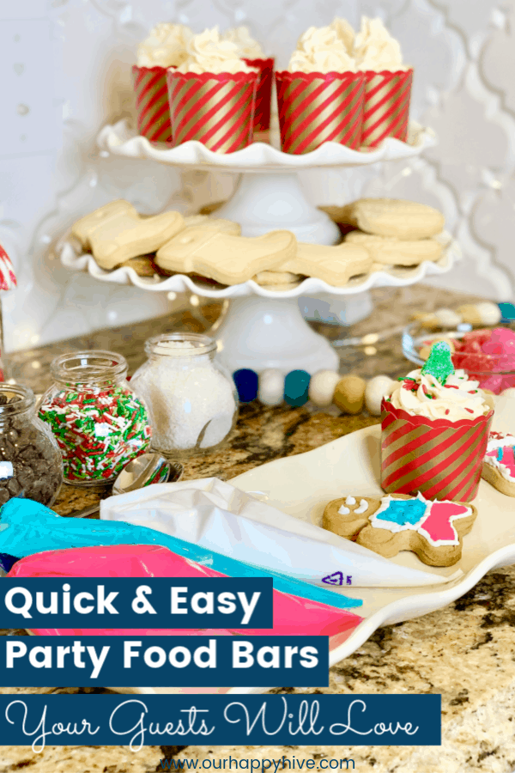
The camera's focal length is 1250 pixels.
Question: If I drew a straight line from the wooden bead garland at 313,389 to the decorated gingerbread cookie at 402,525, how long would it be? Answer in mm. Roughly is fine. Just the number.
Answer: 241

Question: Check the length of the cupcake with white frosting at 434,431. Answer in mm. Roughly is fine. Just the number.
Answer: 96

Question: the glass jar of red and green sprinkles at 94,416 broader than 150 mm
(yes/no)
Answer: no

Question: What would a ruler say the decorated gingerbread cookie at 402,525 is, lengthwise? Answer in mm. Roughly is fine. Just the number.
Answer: 85

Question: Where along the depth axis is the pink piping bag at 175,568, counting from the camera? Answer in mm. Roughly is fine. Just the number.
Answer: 654

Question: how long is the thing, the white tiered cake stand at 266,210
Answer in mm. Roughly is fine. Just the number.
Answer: 303

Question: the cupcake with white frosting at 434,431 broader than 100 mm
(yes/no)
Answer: no

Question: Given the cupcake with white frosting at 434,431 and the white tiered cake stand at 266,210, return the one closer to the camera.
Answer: cupcake with white frosting

